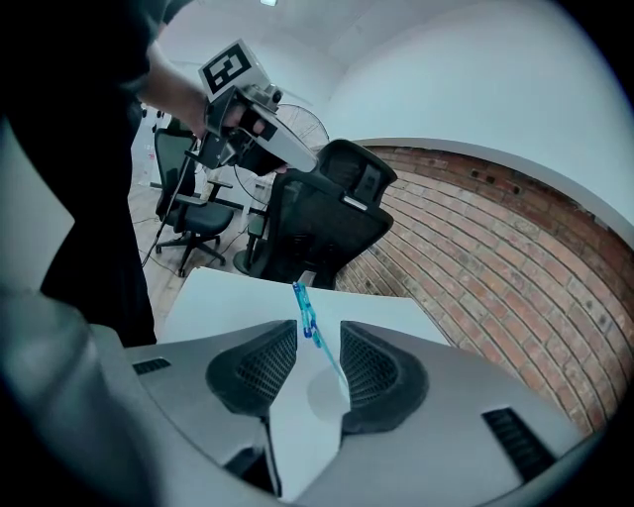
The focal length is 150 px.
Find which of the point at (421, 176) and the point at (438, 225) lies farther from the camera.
The point at (421, 176).

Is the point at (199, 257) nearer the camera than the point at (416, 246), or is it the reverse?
The point at (416, 246).

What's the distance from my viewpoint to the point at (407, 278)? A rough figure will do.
Approximately 66 centimetres.

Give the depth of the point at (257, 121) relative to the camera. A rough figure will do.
Approximately 13 centimetres.

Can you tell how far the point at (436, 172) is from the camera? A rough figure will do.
Approximately 59 centimetres.

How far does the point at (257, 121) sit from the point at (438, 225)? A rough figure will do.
Approximately 75 centimetres.

